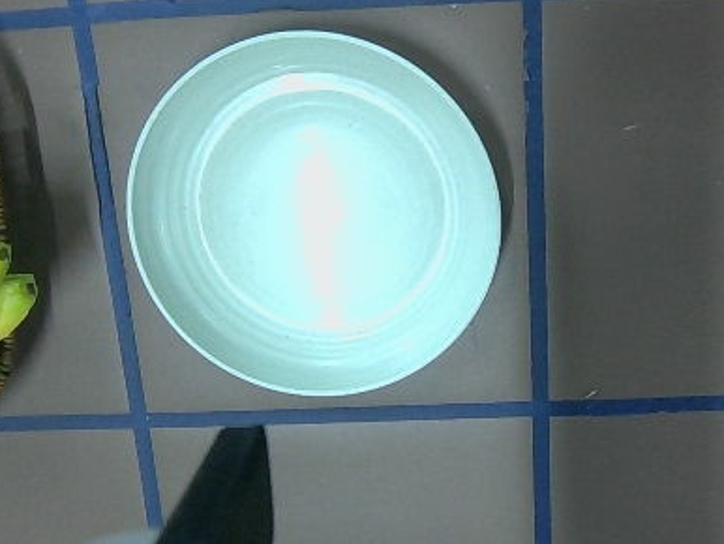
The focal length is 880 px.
1. find the forward offset of the plate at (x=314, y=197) from the fingertips along the tool axis
Answer in millimeters.
319
2. How far left or right of the fingertips is the plate in millimeters? Positive means right.
-103
